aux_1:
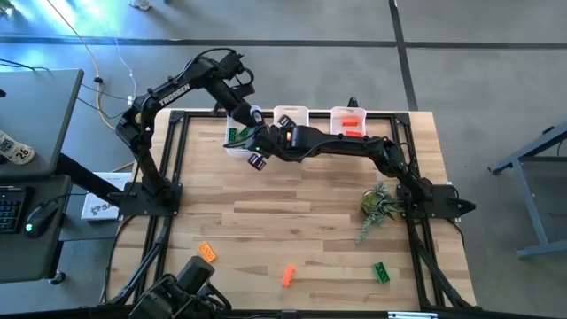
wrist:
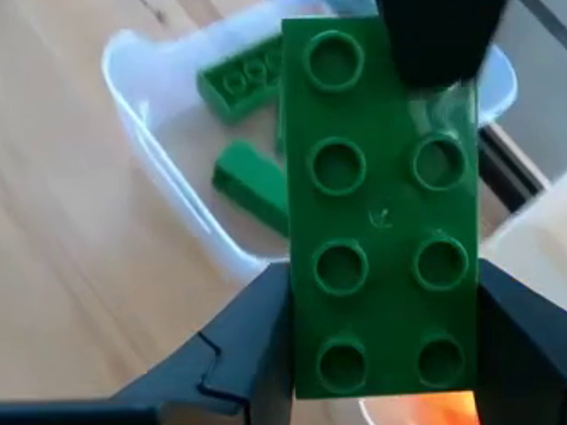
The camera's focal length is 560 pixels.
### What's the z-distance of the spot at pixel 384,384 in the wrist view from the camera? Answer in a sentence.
The camera sees the spot at pixel 384,384 in the wrist view at a depth of 8.9cm.

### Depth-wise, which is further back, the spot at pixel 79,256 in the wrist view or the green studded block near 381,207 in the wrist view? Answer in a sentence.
For the spot at pixel 79,256 in the wrist view versus the green studded block near 381,207 in the wrist view, the deeper object is the spot at pixel 79,256 in the wrist view.

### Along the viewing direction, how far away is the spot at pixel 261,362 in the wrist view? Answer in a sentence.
From the lens, the spot at pixel 261,362 in the wrist view is about 7.2cm away.

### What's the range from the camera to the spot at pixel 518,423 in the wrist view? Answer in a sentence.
From where the picture was taken, the spot at pixel 518,423 in the wrist view is about 7.2cm away.

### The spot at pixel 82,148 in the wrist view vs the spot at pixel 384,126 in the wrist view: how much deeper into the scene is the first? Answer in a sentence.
Measured from the camera, the spot at pixel 82,148 in the wrist view sits behind the spot at pixel 384,126 in the wrist view by 24.3cm.

